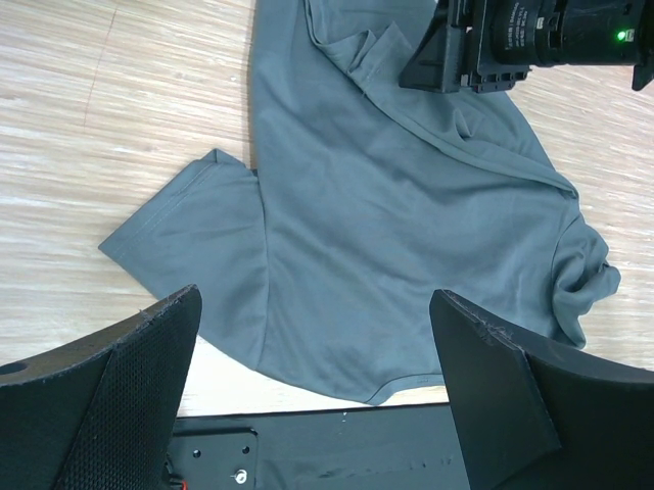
please estimate depth for the grey t-shirt @ (x=409, y=204)
Roughly is fine. Spell it out.

Four hundred twenty millimetres.

Is the spot at pixel (x=134, y=36) set back farther from the camera than the spot at pixel (x=349, y=406)?

No.

In this image, is the spot at pixel (x=557, y=39) over 600 millimetres away from the camera?

No.

The spot at pixel (x=182, y=35) is how far from the camera? Roughly is fine. Spell it out.

Three hundred forty-eight millimetres.

How far does the spot at pixel (x=270, y=123) lie from the point of view of this shot? Roughly is fine. Spell it out.

Three hundred seventy-one millimetres.

Tell me the distance from the viewpoint to the spot at pixel (x=145, y=113). Roughly is fine. Spell it out.

Three hundred thirty-three millimetres.

Is the gap between the camera and the spot at pixel (x=176, y=76) smaller than 200 millimetres?

No.

